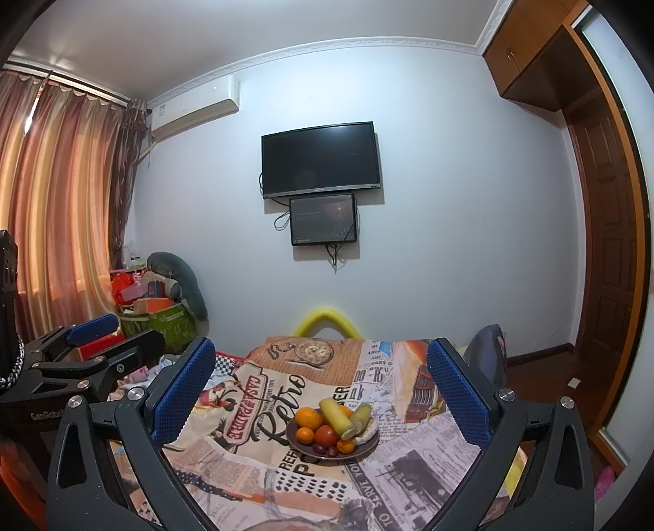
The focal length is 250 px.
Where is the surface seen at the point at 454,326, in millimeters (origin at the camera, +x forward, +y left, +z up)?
(1454, -874, -364)

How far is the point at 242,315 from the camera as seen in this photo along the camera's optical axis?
168.4 centimetres

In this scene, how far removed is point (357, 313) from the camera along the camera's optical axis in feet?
5.092

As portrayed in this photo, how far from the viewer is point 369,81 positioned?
1.351 metres

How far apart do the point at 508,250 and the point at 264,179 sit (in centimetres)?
165.6

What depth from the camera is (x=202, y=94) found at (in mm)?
1416

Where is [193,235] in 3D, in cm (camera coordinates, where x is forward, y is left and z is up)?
(168.8, 92.9, 25.5)

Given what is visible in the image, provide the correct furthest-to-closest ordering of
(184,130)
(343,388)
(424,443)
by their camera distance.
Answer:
(184,130)
(343,388)
(424,443)

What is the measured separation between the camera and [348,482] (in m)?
0.316

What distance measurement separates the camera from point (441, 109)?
4.246ft

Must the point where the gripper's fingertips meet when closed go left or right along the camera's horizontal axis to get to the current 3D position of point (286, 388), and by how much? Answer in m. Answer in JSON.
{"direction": "left", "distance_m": 0.092}

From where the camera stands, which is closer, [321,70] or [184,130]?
[321,70]

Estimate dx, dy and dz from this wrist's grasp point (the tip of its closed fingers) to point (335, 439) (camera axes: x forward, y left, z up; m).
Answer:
(0.273, -0.028, -0.285)

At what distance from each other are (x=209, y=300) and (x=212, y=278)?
16.6 cm

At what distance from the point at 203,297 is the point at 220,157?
103.1 cm

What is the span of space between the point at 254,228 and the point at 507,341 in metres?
1.956

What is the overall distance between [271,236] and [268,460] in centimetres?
136.1

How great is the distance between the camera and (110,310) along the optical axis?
1.310 m

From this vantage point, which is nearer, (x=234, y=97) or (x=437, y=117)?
(x=437, y=117)

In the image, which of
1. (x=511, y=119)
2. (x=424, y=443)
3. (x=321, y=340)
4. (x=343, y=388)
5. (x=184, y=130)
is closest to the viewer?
(x=424, y=443)

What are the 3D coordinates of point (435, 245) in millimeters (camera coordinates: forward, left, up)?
(1422, -700, 151)

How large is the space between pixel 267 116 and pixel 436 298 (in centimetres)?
166.4

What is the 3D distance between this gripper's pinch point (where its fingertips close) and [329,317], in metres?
1.442

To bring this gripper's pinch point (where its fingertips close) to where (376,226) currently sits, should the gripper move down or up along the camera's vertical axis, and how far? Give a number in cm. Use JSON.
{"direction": "up", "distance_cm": 30.0}

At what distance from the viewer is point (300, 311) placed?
161.2 centimetres

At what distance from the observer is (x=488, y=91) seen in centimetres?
118.8

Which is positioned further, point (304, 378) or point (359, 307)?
point (359, 307)
